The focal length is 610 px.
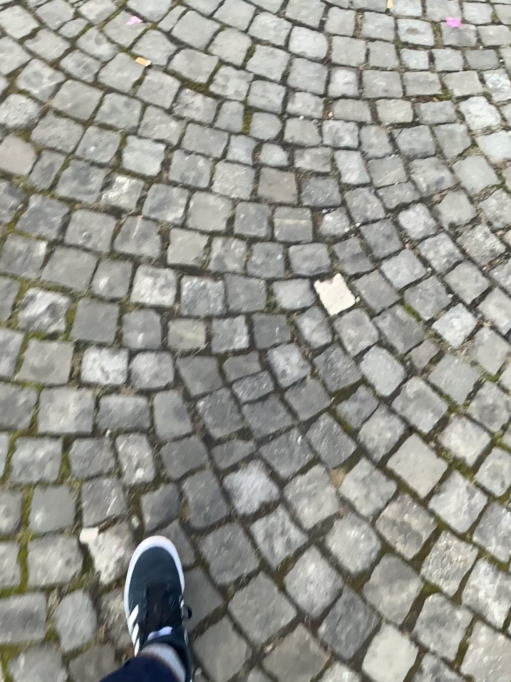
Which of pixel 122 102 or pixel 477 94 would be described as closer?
pixel 122 102

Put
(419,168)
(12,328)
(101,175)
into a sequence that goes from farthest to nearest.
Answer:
1. (419,168)
2. (101,175)
3. (12,328)

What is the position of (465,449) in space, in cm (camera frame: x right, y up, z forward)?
(44, -23, 129)

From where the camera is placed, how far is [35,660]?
3.49ft

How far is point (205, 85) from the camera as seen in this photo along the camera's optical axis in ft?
4.95

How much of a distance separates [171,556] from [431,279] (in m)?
0.84

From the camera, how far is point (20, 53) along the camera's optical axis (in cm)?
146

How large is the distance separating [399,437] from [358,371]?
6.4 inches

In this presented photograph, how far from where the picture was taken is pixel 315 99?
60.9 inches

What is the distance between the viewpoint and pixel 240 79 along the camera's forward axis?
153 centimetres

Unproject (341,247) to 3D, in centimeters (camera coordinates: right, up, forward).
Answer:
(20, 22, 142)

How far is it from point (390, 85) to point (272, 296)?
0.70 m

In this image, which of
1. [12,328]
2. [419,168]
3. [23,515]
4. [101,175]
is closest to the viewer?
[23,515]

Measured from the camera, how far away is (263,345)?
131 cm

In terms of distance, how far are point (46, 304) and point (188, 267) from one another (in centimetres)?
31

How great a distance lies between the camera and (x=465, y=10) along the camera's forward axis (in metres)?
1.70

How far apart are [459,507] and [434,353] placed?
328mm

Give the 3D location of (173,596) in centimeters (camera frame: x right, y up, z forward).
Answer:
(-14, -44, 105)

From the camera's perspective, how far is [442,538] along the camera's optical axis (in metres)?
1.23

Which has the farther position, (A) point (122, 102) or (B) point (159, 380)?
(A) point (122, 102)

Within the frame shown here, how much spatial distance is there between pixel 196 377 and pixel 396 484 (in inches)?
18.2

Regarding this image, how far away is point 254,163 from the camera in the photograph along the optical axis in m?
1.46

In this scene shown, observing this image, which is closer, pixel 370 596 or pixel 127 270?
pixel 370 596
